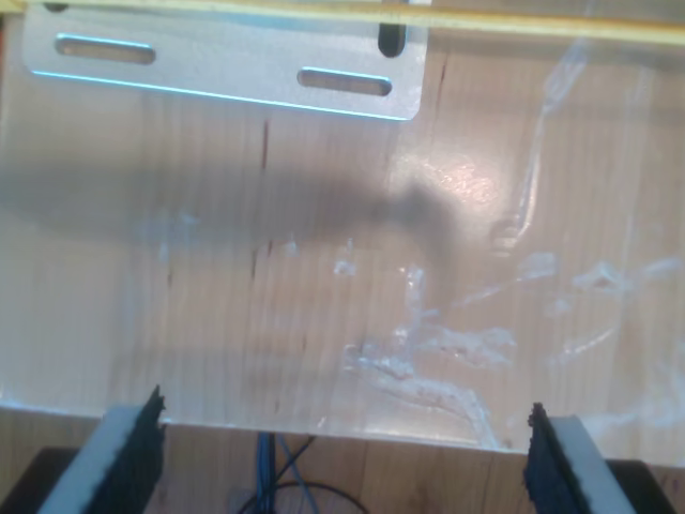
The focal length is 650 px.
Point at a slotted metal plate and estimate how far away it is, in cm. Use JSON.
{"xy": [226, 64], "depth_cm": 20.7}
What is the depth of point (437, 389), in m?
0.228
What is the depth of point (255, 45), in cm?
20.7
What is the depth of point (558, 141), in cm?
22.5
